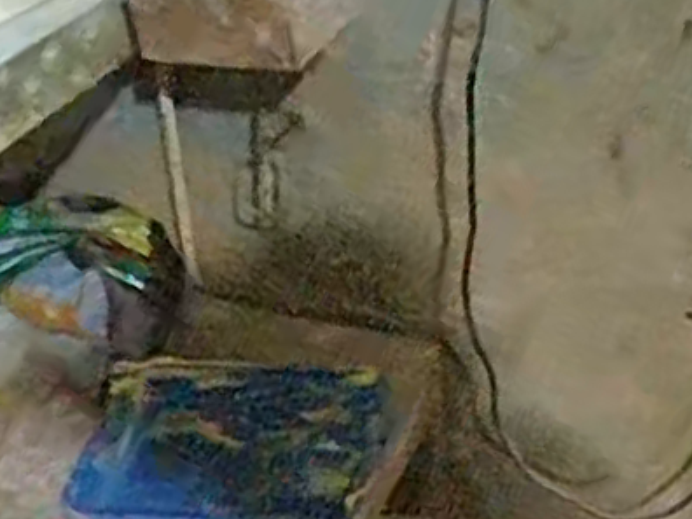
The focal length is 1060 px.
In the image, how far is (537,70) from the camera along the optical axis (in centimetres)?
79.3

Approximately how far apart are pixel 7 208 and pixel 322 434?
0.341m

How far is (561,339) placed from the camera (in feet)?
3.099

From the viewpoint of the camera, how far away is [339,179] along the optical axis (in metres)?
0.953

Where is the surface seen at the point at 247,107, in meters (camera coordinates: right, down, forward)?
(-0.086, -0.134, 0.938)

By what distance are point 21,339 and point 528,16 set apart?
0.558 meters

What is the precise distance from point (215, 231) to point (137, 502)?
0.283 m

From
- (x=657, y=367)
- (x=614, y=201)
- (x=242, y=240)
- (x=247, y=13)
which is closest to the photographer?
(x=247, y=13)

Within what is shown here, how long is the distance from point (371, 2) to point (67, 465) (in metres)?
0.454

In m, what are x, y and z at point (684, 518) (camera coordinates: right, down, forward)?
(0.324, 0.248, 0.995)

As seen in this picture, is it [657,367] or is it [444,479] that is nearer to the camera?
[657,367]

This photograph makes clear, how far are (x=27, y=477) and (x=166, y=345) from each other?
0.541ft

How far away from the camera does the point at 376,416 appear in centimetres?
90.0

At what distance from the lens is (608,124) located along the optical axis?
79.1 centimetres

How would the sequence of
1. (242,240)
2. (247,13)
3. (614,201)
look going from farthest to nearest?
(242,240), (614,201), (247,13)

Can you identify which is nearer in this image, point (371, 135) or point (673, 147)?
point (673, 147)

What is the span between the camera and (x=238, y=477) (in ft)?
2.794

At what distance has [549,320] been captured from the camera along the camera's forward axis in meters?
0.938

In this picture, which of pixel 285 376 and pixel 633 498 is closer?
pixel 285 376

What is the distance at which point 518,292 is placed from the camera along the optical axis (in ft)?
3.055

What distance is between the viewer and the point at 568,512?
3.402ft

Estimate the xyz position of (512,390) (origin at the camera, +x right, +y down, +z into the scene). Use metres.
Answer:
(0.159, 0.124, 0.995)

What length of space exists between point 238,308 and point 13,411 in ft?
0.730
